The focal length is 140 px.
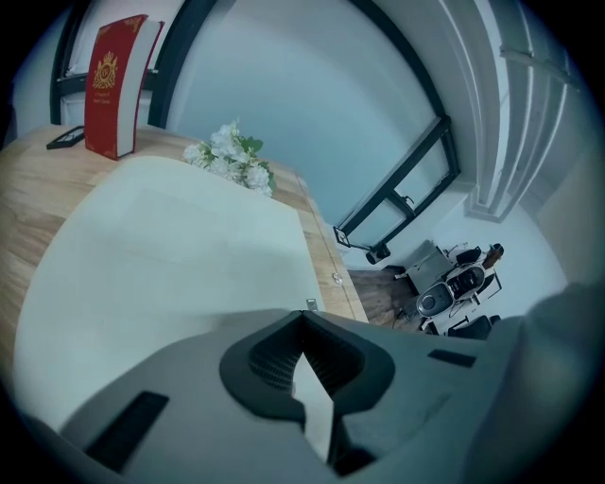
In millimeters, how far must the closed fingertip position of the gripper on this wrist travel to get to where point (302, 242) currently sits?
83

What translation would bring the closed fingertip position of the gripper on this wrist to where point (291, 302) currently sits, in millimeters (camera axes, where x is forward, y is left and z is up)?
(12, 17, -1)

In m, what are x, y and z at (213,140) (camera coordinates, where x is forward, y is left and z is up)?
(0.198, 0.155, 0.180)

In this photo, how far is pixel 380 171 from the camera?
1.064 meters

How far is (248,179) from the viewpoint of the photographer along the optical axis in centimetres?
22.1

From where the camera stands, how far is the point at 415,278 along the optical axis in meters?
2.035

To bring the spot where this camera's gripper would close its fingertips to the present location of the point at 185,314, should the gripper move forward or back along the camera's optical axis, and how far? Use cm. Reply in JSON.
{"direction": "back", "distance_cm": 3.1}

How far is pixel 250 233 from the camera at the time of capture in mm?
137

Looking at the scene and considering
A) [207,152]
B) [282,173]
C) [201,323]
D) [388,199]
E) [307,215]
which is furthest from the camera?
[388,199]

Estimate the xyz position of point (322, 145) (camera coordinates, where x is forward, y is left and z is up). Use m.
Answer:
(0.813, -0.139, 0.625)

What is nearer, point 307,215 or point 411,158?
point 307,215

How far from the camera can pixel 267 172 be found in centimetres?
23.7

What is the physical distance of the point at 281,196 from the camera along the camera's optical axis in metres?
0.343

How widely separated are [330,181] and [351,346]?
1138 millimetres

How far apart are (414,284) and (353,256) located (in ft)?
4.699

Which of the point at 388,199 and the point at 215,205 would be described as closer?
the point at 215,205

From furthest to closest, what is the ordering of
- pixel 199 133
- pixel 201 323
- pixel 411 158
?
1. pixel 411 158
2. pixel 199 133
3. pixel 201 323

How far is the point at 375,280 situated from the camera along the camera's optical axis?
1.849 metres

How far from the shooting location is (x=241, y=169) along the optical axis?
0.217 meters

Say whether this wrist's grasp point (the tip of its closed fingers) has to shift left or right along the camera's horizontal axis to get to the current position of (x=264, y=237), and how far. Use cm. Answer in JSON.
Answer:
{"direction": "left", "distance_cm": 4.5}

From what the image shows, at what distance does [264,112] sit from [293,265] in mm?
862

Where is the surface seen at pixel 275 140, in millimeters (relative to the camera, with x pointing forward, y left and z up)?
(728, 150, 596)

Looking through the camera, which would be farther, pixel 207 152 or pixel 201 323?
pixel 207 152

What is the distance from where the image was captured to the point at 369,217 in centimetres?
148.5

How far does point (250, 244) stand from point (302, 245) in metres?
0.063

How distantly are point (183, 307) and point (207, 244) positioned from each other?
5.5 centimetres
